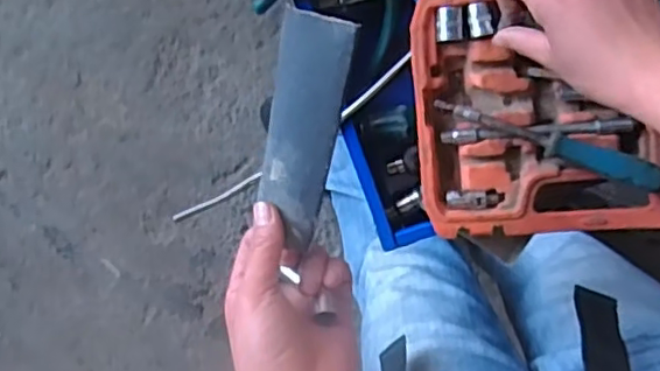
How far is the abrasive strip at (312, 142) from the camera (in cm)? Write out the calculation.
Edges: (333, 16), (289, 243)
Real span ≈ 13.4 cm
Apparent span = √((333 - 289)² + (243 - 16)²) = 231 px
Focal length ≈ 690 px
Distance = focal length × real span / apparent span = 690 × 13.4 / 231 = 40.0 cm
